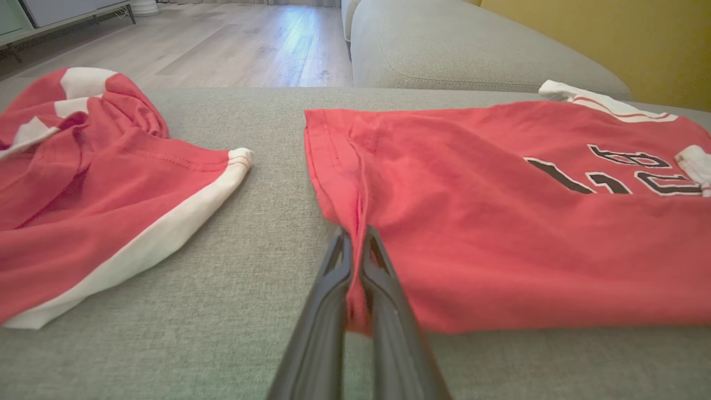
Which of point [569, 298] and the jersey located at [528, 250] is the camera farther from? the jersey located at [528, 250]
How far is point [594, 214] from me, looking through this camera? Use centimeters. around 16.1 cm
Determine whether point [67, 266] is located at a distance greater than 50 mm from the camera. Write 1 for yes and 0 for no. 1
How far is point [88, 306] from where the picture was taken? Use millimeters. around 121 mm
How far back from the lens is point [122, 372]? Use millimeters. around 105 mm
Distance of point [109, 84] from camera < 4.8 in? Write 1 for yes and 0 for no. 0
